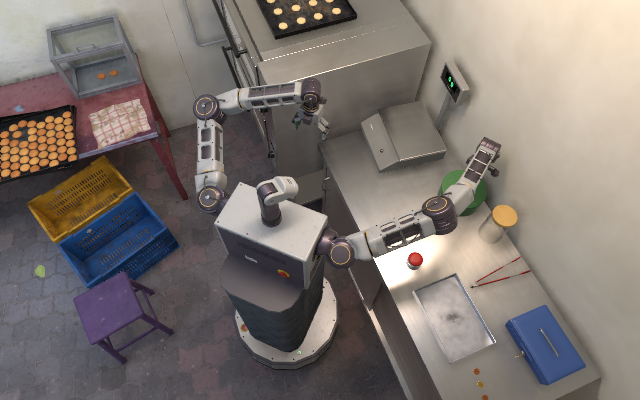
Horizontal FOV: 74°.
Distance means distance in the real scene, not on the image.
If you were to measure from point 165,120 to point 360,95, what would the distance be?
177.3 centimetres

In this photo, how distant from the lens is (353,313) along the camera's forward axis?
8.500 feet

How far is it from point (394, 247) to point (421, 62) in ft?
3.266

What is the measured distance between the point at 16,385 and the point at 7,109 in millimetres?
1551

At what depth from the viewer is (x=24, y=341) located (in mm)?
2490

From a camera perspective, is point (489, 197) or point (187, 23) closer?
point (489, 197)

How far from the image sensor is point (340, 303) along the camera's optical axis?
2620mm

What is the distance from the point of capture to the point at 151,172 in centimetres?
307.7

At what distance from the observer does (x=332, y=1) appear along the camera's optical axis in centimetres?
201.2

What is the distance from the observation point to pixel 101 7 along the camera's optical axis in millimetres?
2307

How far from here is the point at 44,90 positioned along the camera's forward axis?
96.23 inches

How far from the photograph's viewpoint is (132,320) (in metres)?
2.130

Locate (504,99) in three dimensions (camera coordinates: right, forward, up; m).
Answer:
(0.702, 1.608, 0.382)

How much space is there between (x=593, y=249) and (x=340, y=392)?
1543 millimetres

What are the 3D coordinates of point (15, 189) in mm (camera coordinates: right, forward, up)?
(-2158, 2995, 74)

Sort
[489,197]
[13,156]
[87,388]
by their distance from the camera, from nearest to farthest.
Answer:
[489,197], [13,156], [87,388]

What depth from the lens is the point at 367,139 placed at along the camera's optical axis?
2.070 m

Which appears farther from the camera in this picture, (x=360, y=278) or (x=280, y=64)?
(x=360, y=278)

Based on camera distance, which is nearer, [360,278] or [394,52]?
[394,52]

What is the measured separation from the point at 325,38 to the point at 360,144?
0.525 meters

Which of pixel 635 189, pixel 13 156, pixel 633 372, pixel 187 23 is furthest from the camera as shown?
pixel 187 23

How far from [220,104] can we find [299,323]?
983 millimetres

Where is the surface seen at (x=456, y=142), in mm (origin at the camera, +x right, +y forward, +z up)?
(654, 2023, 275)
